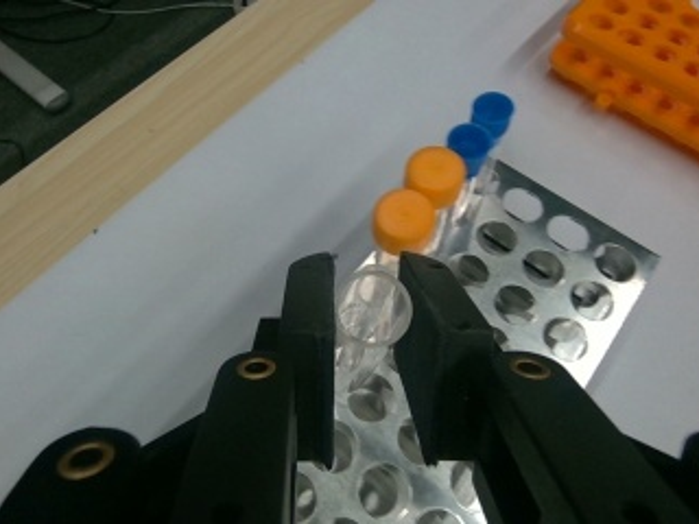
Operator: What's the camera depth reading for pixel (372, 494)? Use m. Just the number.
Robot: 0.169
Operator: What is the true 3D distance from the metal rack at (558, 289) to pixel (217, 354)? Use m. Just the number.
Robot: 0.176
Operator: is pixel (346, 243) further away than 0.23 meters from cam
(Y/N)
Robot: Y
